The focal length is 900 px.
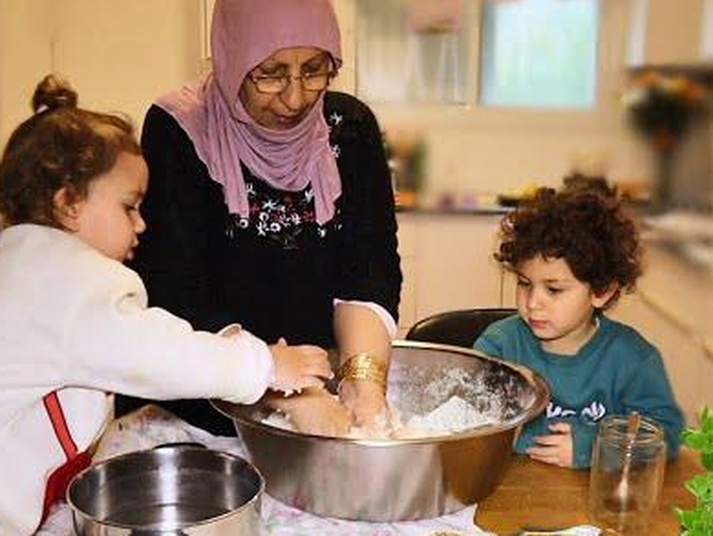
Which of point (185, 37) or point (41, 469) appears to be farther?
point (185, 37)

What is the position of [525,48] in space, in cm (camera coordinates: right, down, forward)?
(21, -28, 115)

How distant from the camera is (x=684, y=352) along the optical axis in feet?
4.79

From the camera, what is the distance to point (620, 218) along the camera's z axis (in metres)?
1.23

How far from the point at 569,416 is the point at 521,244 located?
0.23 m

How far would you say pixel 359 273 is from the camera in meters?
1.15

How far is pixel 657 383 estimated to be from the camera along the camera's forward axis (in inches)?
45.2

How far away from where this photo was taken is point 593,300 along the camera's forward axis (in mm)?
1213

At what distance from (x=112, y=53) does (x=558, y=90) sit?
560mm

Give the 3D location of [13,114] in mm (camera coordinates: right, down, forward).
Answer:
(-410, -183, 1076)

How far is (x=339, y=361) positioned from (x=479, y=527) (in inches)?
11.4

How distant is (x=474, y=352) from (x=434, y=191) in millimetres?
300

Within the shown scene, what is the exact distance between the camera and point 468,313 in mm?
1297

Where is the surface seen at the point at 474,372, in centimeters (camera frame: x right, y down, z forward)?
(14, 12, 104)

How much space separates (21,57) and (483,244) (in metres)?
0.65

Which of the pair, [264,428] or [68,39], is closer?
[264,428]

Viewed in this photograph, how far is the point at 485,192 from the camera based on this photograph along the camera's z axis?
4.13 ft

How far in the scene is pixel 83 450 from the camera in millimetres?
889

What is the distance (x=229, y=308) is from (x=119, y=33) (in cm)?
36

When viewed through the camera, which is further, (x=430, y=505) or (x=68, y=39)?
(x=68, y=39)

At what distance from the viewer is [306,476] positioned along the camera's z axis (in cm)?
84

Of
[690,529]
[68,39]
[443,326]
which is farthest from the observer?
[443,326]

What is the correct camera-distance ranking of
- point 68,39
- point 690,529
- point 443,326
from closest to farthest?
point 690,529
point 68,39
point 443,326
